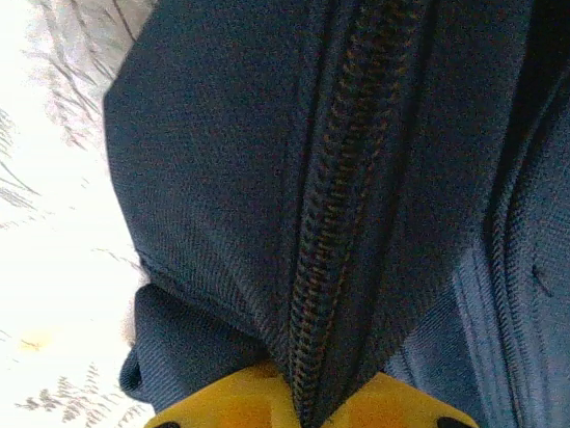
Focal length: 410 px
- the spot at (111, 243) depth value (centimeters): 14.5
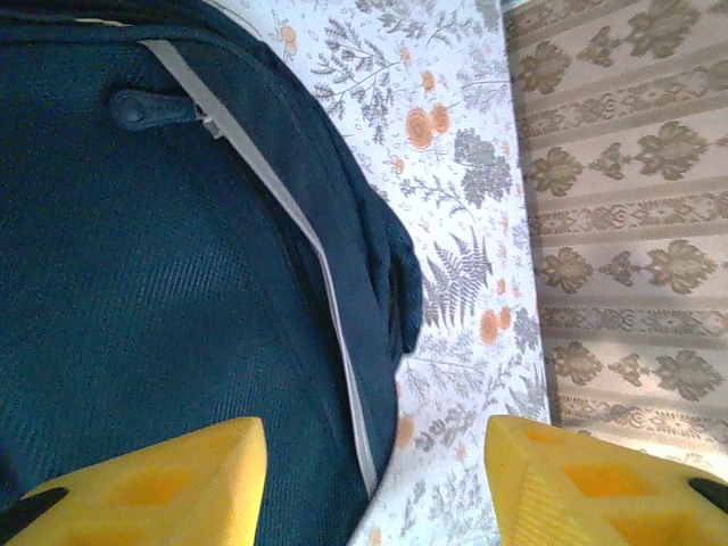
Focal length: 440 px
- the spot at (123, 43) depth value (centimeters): 15.4
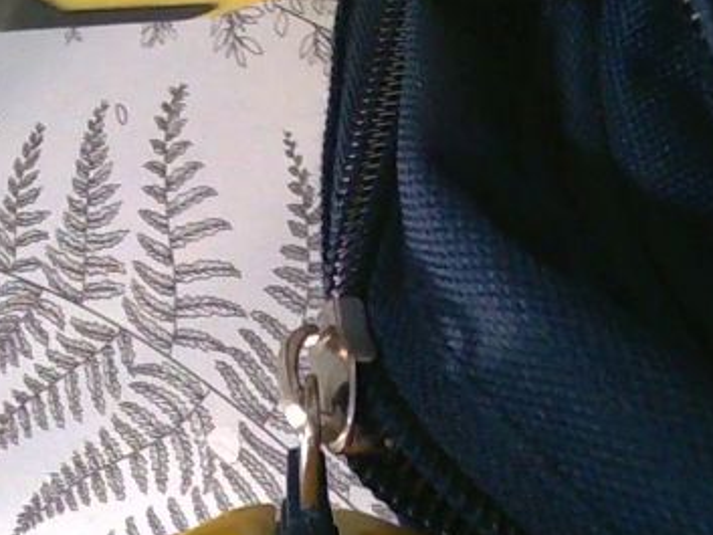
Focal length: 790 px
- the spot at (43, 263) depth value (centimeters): 16.9
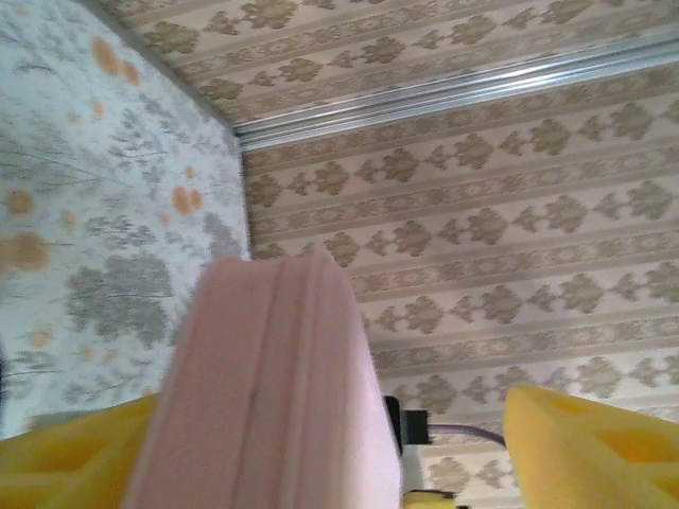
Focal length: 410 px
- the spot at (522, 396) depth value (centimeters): 8.5
